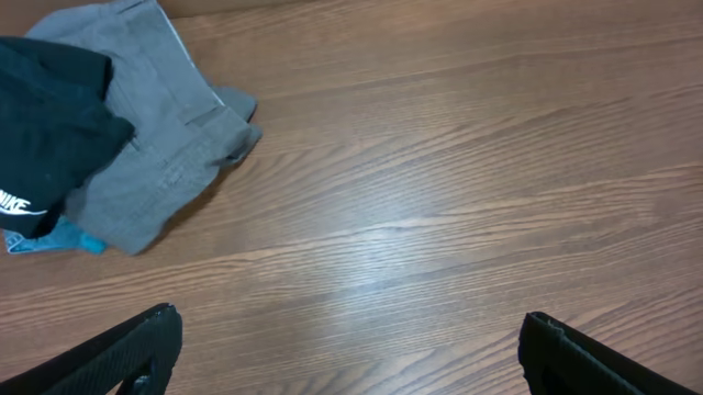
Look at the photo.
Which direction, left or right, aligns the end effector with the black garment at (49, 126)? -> Left, that's it.
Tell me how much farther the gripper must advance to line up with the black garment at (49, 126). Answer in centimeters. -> Approx. 26.5 cm.
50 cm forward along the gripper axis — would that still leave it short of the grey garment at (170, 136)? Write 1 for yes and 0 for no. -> 0
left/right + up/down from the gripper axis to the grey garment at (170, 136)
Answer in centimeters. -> It's 20.2 cm left and 4.0 cm down.
